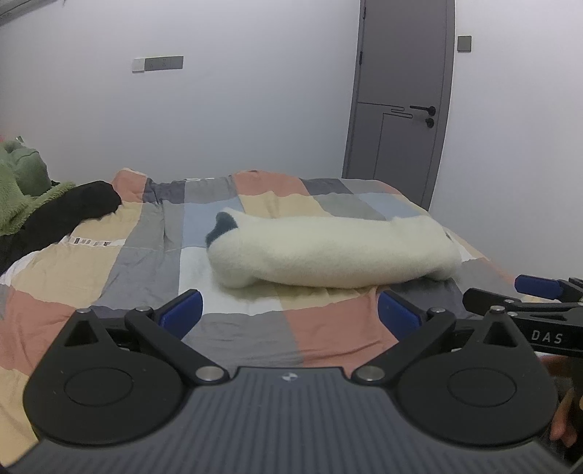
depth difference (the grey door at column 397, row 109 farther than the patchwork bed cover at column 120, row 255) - 90.2 cm
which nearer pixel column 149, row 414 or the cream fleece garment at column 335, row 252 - pixel column 149, row 414
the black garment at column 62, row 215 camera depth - 53.1 cm
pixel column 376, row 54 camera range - 144.9 cm
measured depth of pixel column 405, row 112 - 132.9 cm
